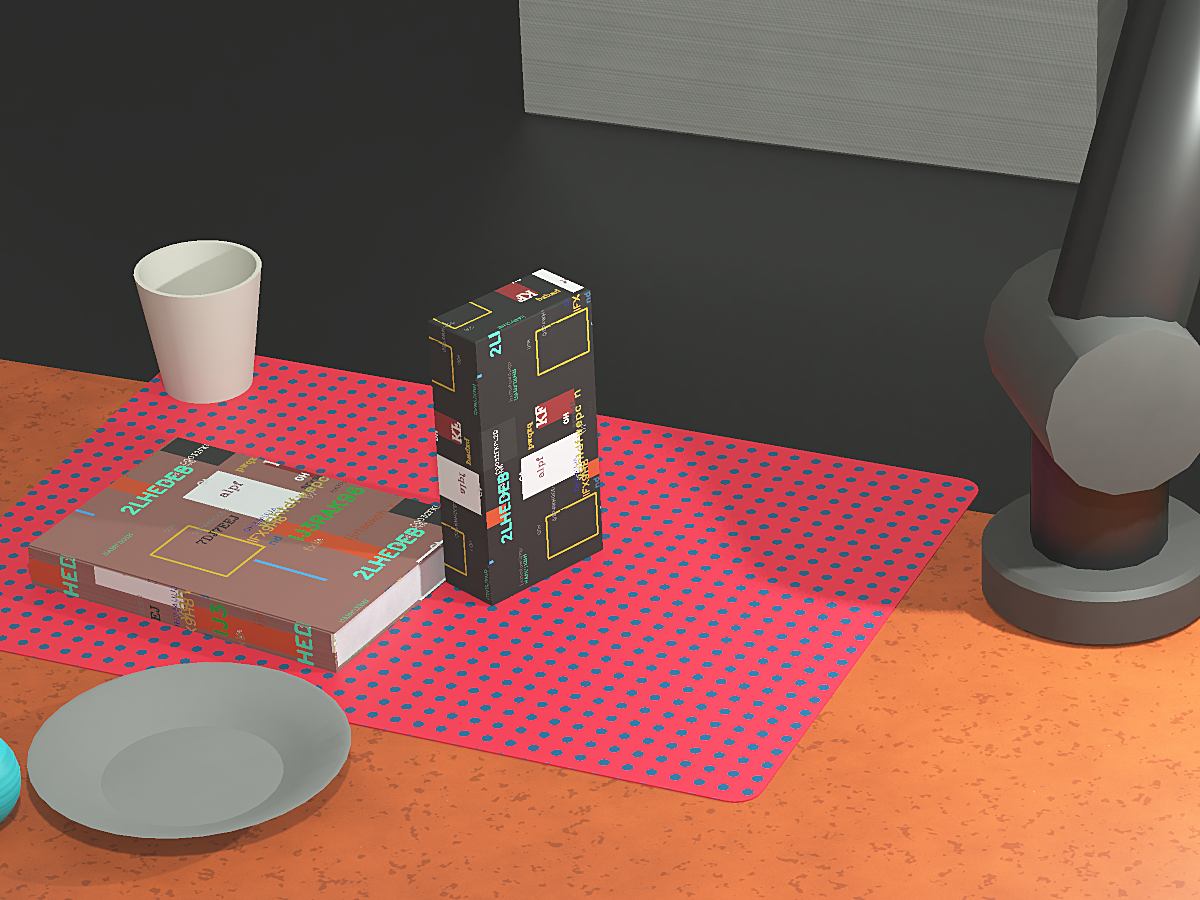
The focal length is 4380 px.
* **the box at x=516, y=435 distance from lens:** 2.45 meters
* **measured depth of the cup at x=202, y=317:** 2.68 meters
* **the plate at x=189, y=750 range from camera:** 2.36 meters
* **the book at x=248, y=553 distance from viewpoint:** 2.50 meters
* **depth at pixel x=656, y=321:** 4.52 meters
